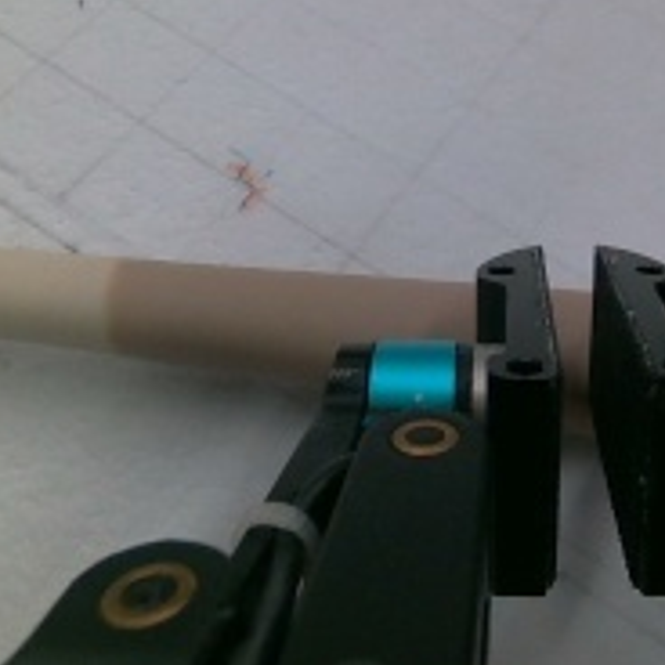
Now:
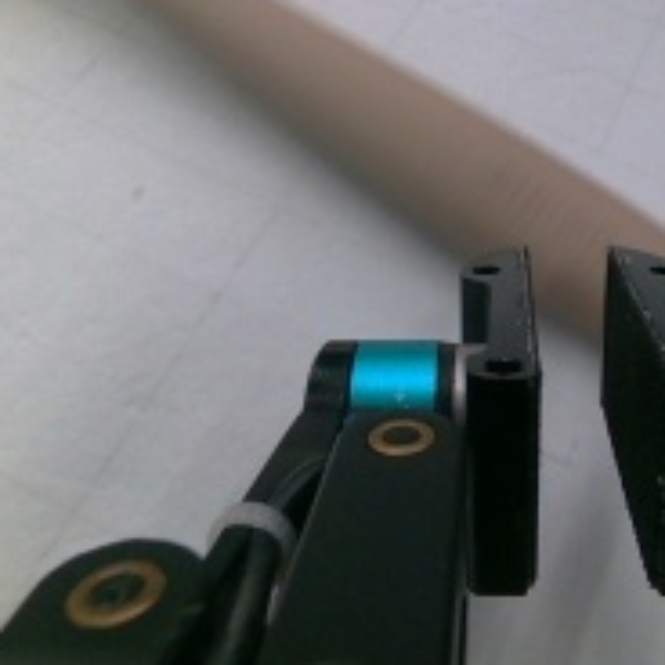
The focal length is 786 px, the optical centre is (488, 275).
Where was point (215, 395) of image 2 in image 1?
[528, 109]
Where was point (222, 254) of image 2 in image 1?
[530, 9]
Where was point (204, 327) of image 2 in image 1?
[518, 59]
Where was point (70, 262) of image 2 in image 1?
out of view
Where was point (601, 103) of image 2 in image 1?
out of view
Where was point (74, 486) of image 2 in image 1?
[421, 155]
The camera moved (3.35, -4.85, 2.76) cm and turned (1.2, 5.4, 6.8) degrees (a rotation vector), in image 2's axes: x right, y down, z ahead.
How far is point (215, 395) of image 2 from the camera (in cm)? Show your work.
In image 1: (528, 109)
Lens distortion: small
Corrected for the turn = (528, 109) rotated by (-1.2, -5.4, -6.8) degrees = (435, 127)
Shift in y = 127 - 395 = -268 px
Pixels from centre = 127 - 275 = -148 px
Depth = (focal length * move down - pixels from centre * move ahead) / shift = (786 * (-4.85) - (-148) * 2.76) / (-268) = (-3812.1 - (-408.48)) / (-268) = -3403.62 / (-268) = 12.7 cm
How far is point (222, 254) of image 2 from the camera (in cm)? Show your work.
In image 1: (530, 9)
Lens distortion: small
Corrected for the turn = (530, 9) rotated by (-1.2, -5.4, -6.8) degrees = (425, 28)
Shift in y = 28 - 254 = -226 px
Pixels from centre = 28 - 275 = -247 px
Depth = (focal length * move down - pixels from centre * move ahead) / shift = (786 * (-4.85) - (-247) * 2.76) / (-226) = (-3812.1 - (-681.72)) / (-226) = -3130.38 / (-226) = 13.9 cm
